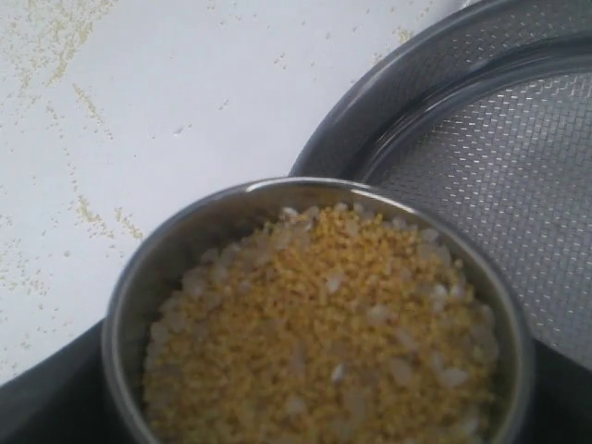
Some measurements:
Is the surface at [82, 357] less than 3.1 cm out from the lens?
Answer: No.
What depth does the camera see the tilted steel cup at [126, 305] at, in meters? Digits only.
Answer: 0.084
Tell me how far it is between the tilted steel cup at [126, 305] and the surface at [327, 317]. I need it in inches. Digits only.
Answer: 1.5
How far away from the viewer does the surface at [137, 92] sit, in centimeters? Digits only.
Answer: 29.6
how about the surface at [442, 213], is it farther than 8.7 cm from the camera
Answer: Yes.
